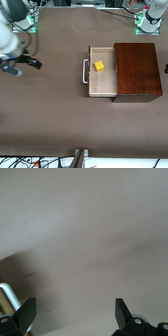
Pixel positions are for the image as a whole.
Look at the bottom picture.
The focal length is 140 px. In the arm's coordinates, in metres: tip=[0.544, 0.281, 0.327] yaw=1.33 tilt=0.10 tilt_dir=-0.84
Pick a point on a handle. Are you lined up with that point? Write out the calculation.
Handle: pixel (6, 292)
Where the gripper would land: (87, 251)
Offset right in the image ≈ -0.222 m
Offset up in the image ≈ -0.091 m
Image right, in the arm's axes = (cos(yaw), sin(yaw)) = (cos(1.33), sin(1.33)) = (0.238, 0.971)
Image up, in the arm's axes = (-sin(yaw), cos(yaw)) = (-0.971, 0.238)
Move = offset right × image right + offset up × image up = -0.222 × (0.238, 0.971) + (-0.091) × (-0.971, 0.238) = (0.036, -0.237) m
New position = tip + move = (0.544, 0.281) + (0.036, -0.237) = (0.580, 0.044) m
Distance to move = √(0.036² + (-0.237)²) = 0.240 m
Lined up (within 0.02 m)? 0.240 ≥ 0.02, so no
